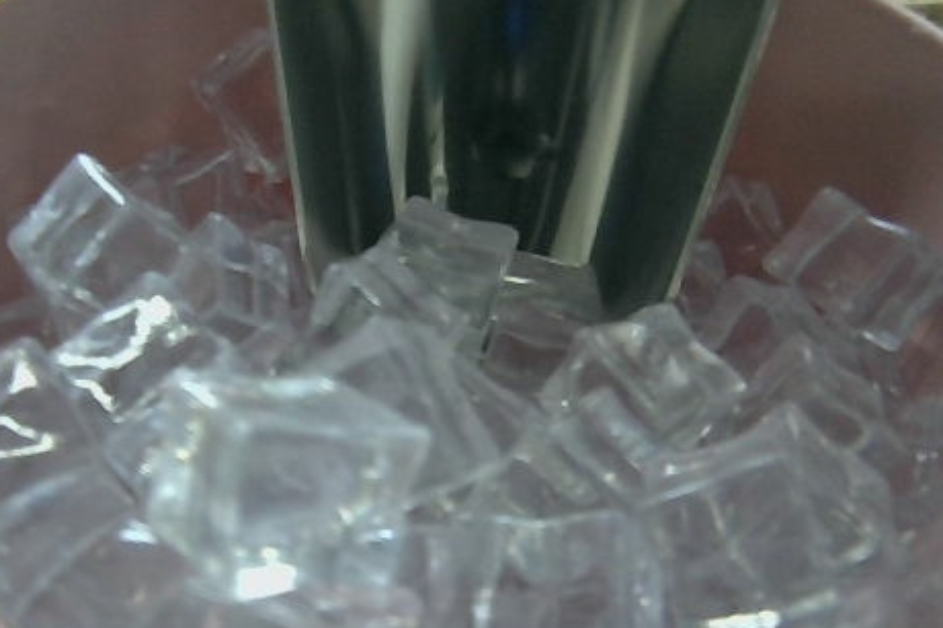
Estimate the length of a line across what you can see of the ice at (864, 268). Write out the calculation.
True size ≈ 3.2 cm
Edges: (798, 219), (926, 315)
Apparent size = sqrt((926 - 798)^2 + (315 - 219)^2) = 160 px
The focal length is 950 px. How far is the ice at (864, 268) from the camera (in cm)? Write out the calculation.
Distance = focal length * true size / apparent size = 950 * 3.2 / 160 = 19.0 cm
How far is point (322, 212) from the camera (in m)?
0.198
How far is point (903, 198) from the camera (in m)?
0.202
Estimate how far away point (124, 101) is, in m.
0.202
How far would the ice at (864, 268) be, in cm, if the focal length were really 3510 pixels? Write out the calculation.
Distance = focal length * true size / apparent size = 3510 * 3.2 / 160 = 70.2 cm
